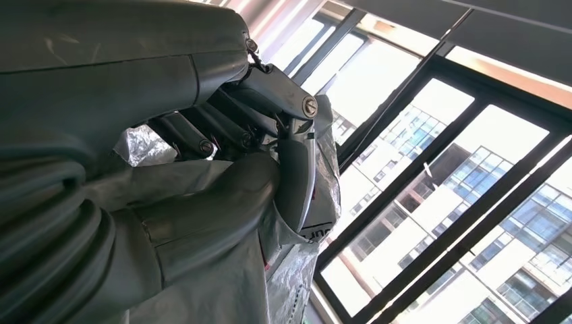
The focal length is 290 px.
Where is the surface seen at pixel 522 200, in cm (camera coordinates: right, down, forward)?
(152.8, 23.1, 185.5)

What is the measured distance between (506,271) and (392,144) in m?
1.20

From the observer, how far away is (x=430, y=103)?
2408mm

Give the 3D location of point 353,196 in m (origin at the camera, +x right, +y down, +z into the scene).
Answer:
(0.607, 0.285, 2.609)

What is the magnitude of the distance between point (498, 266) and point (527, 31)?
1.65 meters

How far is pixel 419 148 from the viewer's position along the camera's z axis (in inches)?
93.44

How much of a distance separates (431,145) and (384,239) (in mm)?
845

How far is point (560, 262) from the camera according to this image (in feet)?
5.51

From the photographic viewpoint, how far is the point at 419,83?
97.83 inches

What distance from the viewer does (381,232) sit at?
7.804 ft

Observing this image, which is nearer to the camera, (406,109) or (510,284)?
(510,284)

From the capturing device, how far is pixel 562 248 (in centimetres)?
168.9

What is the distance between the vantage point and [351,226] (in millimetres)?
2517

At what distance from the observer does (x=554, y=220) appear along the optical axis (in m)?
1.74

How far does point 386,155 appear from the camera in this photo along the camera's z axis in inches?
99.09

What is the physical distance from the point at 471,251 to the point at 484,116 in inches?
39.32

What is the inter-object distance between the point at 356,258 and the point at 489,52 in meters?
1.91

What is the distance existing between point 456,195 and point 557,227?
22.26 inches

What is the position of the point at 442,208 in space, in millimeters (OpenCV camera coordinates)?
(1158, 326, 2141)

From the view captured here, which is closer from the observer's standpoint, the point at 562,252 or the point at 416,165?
the point at 562,252
